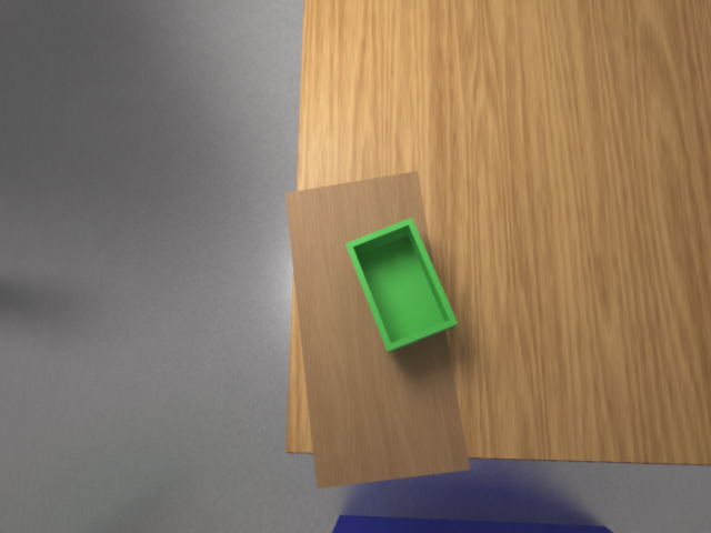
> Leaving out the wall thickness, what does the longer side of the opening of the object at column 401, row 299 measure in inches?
5.6
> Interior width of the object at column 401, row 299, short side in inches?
3.3
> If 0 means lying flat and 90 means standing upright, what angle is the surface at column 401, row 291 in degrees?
0
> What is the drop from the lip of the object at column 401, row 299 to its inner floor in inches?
2.2
